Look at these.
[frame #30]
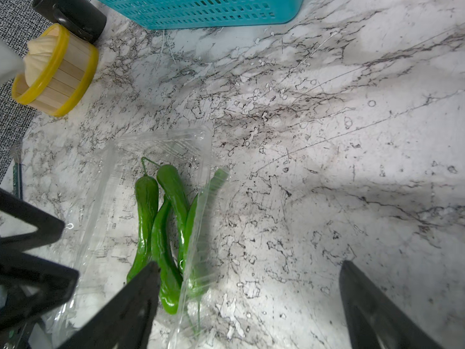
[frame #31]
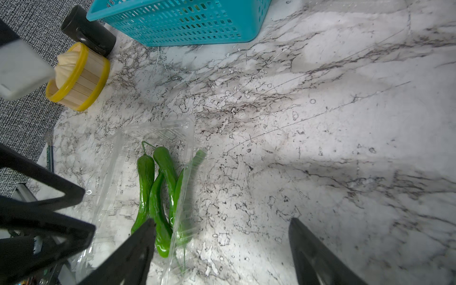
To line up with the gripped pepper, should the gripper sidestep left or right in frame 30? left
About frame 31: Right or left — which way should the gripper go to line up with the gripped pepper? left
